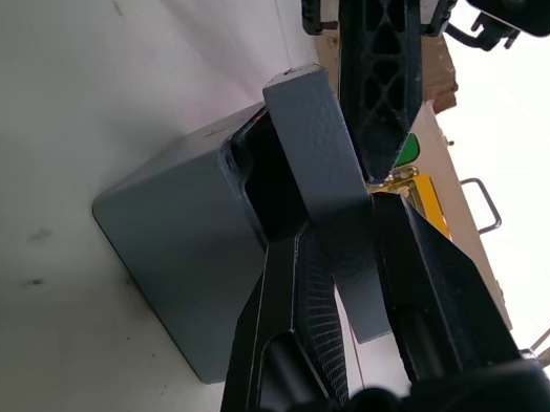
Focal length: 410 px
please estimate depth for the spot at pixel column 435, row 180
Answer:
around 45.7 centimeters
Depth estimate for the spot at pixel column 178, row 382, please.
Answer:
around 12.6 centimeters
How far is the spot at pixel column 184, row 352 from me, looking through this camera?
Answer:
around 12.4 centimeters
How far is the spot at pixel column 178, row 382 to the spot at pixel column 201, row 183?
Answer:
around 6.3 centimeters
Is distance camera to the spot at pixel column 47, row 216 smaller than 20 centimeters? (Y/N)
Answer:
Y
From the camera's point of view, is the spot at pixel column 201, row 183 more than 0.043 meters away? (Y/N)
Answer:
Y
